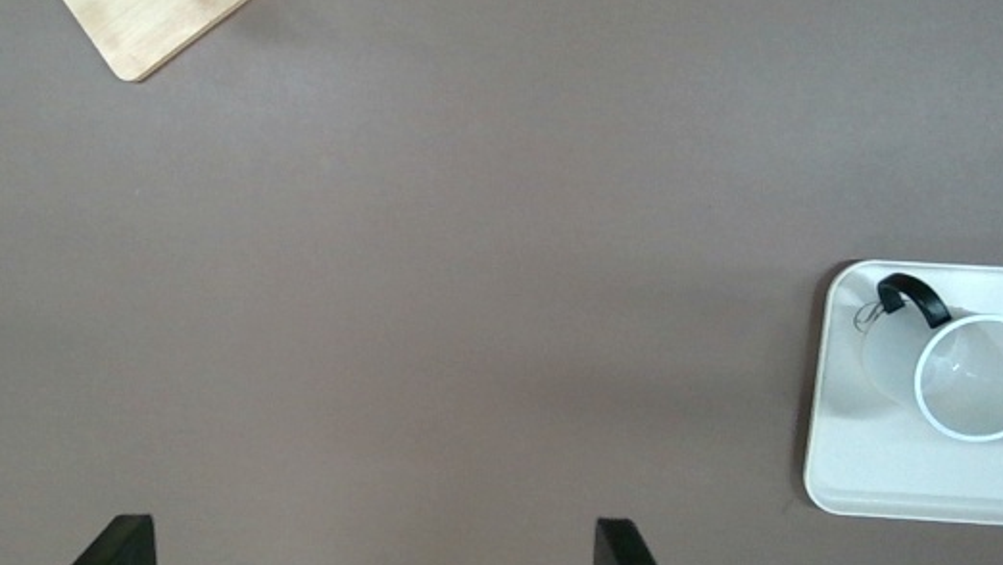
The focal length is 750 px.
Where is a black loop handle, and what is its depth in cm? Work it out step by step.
Pixel: (900, 283)
Edge pixels: (877, 286), (948, 311)
Size in the image = √((948 - 877)² + (311 - 286)²) = 75 px
Real size ≈ 5.4 cm
Depth = focal length × real size / size in the image = 750 × 5.4 / 75 = 54.0 cm
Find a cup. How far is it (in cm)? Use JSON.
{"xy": [955, 366], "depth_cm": 59.6}
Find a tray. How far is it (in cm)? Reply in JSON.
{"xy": [879, 460], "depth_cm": 63.1}
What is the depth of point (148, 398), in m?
0.664
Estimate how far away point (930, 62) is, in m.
0.587
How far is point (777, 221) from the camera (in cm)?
61.2
